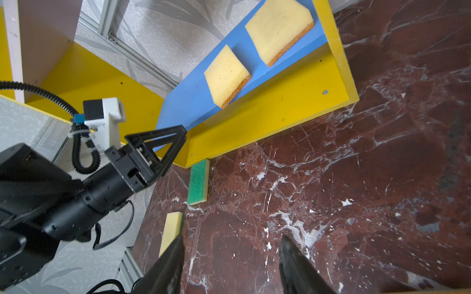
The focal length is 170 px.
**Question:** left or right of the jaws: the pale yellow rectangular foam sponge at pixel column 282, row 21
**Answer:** right

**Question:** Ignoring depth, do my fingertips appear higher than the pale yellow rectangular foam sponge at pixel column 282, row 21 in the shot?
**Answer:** No

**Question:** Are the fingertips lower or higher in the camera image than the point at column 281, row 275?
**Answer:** Higher

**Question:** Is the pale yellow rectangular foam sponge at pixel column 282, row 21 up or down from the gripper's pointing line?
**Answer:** Up

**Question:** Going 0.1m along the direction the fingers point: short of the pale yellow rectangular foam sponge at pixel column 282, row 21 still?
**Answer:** Yes

